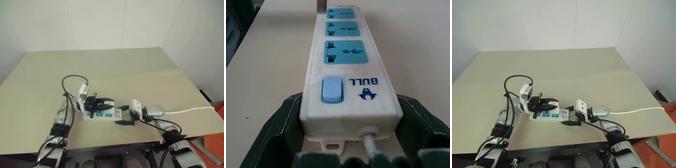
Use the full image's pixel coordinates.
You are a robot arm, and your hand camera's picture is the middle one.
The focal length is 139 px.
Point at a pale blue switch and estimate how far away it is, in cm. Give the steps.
Pixel: (331, 89)
Edge pixels: (322, 89), (342, 89)
Size in pixels = 342 - 322 = 20 px
True size ~ 1.1 cm
Distance = focal length * true size / size in pixels = 139 * 1.1 / 20 = 7.6 cm
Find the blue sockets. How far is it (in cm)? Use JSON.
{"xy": [346, 52], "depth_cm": 10.9}
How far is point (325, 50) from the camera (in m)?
0.11
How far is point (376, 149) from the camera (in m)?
0.07
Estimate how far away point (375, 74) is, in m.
0.09
